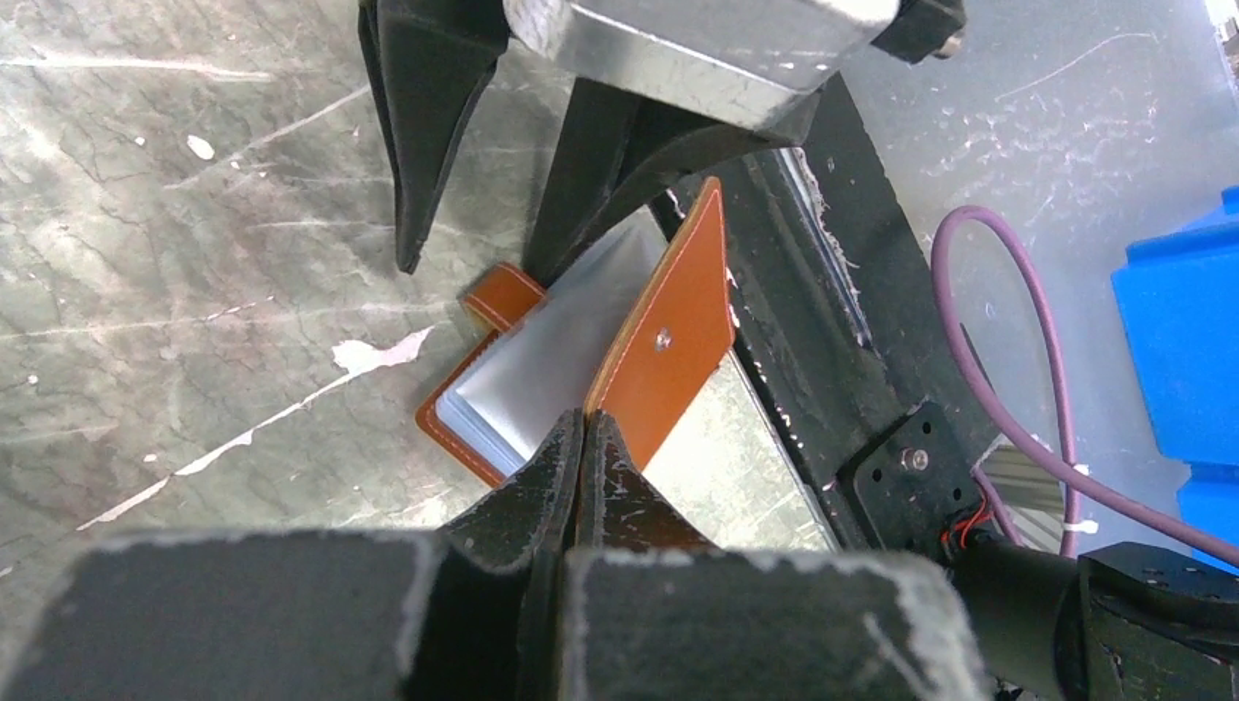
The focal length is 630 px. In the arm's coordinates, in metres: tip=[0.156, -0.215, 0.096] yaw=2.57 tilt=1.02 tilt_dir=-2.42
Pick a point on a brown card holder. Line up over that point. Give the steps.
Brown card holder: at (677, 332)
Where the gripper would land: (522, 419)
Offset right in the picture ≈ 0.039 m
Offset up in the picture ≈ 0.028 m
Picture right, in the arm's axes = (cos(yaw), sin(yaw)) = (cos(2.57), sin(2.57)) = (-0.841, 0.541)
Picture up, in the arm's axes = (-sin(yaw), cos(yaw)) = (-0.541, -0.841)
Move = offset right × picture right + offset up × picture up = 0.039 × (-0.841, 0.541) + 0.028 × (-0.541, -0.841) = (-0.048, -0.002) m
Goal = tip + move = (0.156, -0.215) + (-0.048, -0.002) = (0.108, -0.217) m
Length of the move = √((-0.048)² + (-0.002)²) = 0.048 m
Lined up already (within 0.02 m)? 0.048 ≥ 0.02, so no
